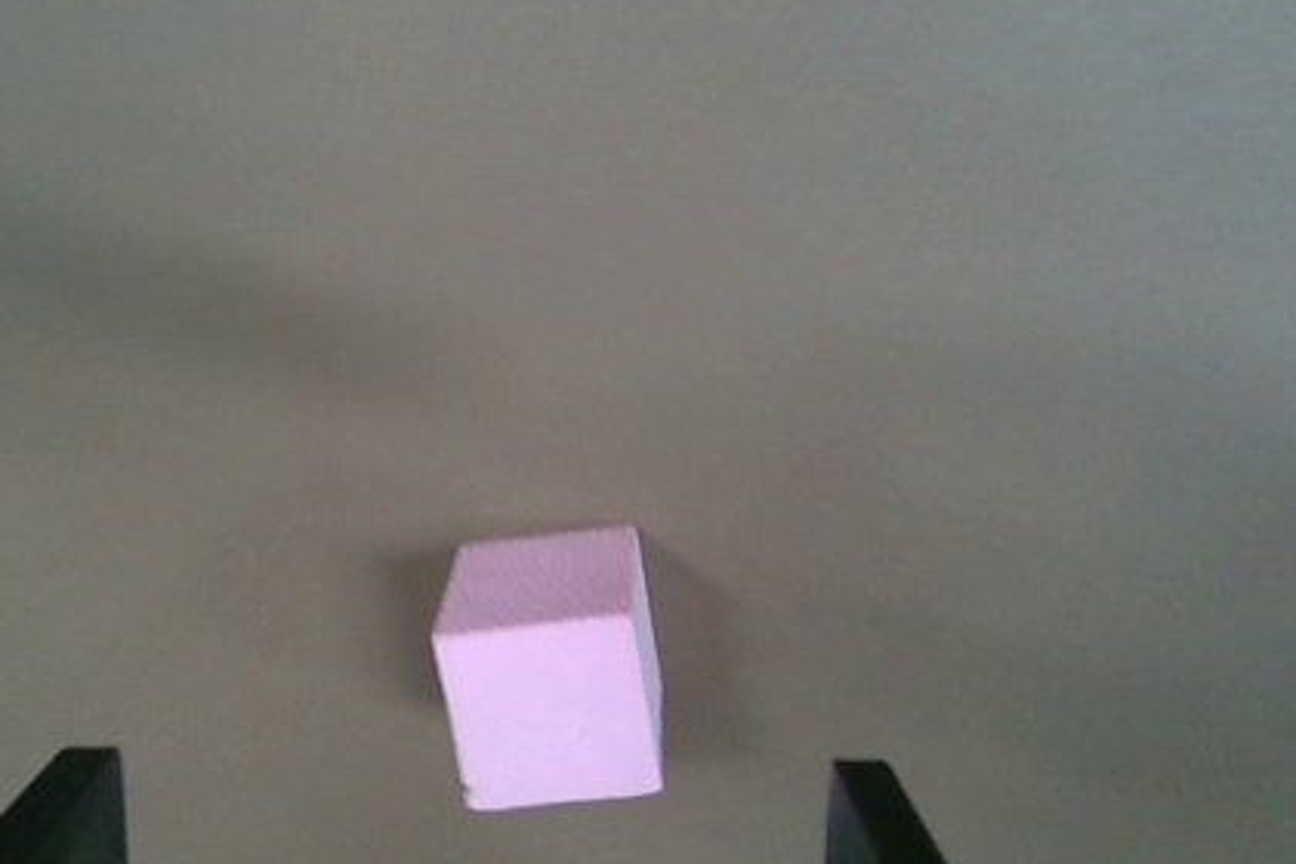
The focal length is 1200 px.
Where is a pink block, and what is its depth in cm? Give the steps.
Pixel: (547, 655)
Endpoints: (532, 536), (562, 800)
Size in the image = √((562 - 532)² + (800 - 536)²) = 266 px
Physical size ≈ 8.1 cm
Distance from the camera = focal length × physical size / size in the image = 1200 × 8.1 / 266 = 36.5 cm
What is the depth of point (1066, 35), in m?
0.33
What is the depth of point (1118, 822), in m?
0.42
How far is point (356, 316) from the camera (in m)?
0.38
